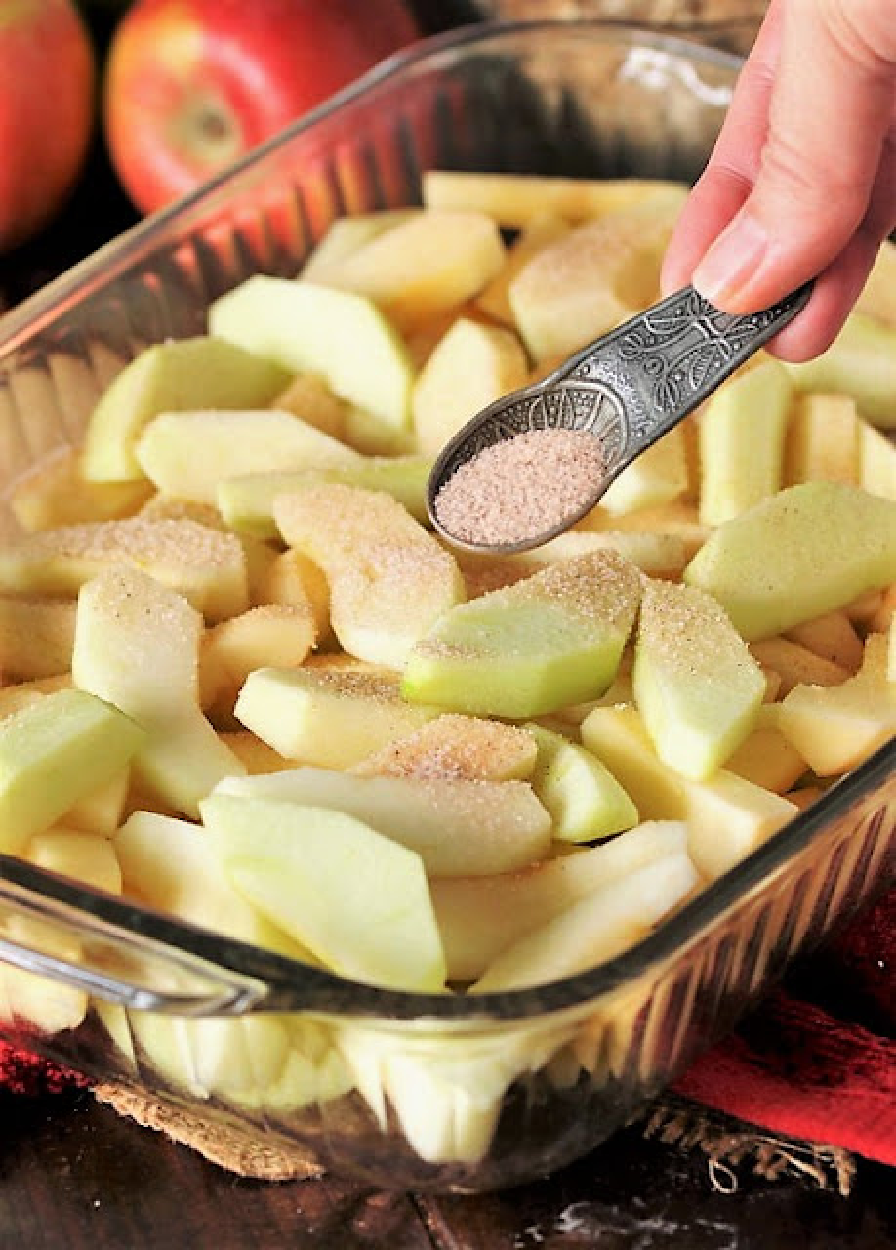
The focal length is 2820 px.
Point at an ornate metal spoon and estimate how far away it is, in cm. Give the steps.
Pixel: (615, 397)
Endpoints: (432, 514), (811, 288)
Span in the image = √((811 − 432)² + (514 − 288)²) = 441 px
Actual span ≈ 7.5 cm
Depth = focal length × actual span ÷ span in the image = 2820 × 7.5 ÷ 441 = 48.0 cm
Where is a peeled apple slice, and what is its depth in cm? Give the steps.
Pixel: (422, 815)
Endpoints: (227, 780), (547, 838)
Span in the image = √((547 − 227)² + (838 − 780)²) = 325 px
Actual span ≈ 4.9 cm
Depth = focal length × actual span ÷ span in the image = 2820 × 4.9 ÷ 325 = 42.5 cm
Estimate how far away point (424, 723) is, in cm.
45.4
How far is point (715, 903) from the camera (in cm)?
40.4
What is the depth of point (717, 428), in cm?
51.7
